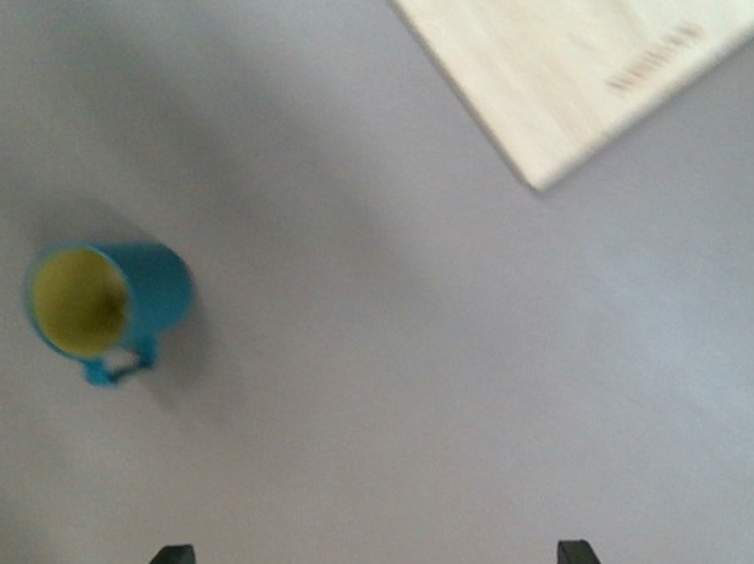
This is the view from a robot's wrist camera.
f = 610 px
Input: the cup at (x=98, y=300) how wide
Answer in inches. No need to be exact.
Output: about 4 inches
